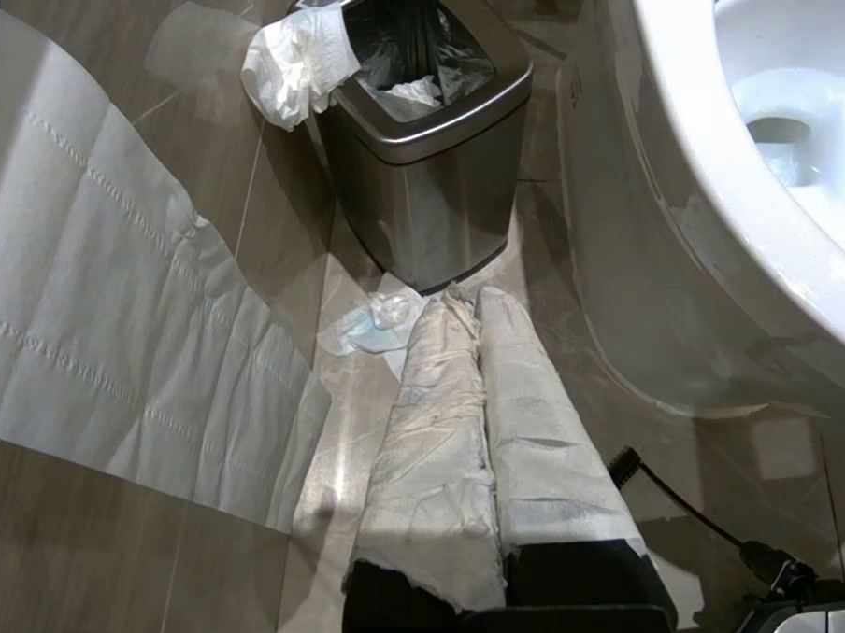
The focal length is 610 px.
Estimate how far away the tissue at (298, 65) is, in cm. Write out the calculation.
Real size ≈ 10.1 cm
Endpoints: (249, 95), (348, 36)
Size in the image = √((348 − 249)² + (95 − 36)²) = 115 px
Depth = focal length × real size ÷ size in the image = 610 × 10.1 ÷ 115 = 53.6 cm
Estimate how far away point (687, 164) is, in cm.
36.7
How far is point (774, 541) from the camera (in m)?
0.66
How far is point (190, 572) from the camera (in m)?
0.46
